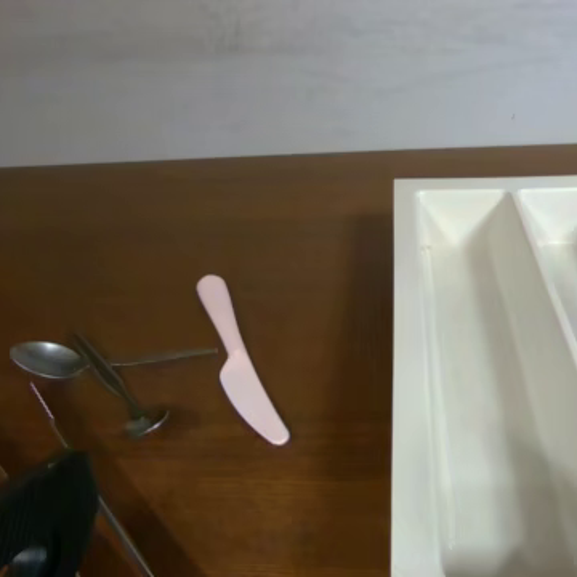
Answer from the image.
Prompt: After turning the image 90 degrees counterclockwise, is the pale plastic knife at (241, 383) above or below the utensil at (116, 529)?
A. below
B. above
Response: B

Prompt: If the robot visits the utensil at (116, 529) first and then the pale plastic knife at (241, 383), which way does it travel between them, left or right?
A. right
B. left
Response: A

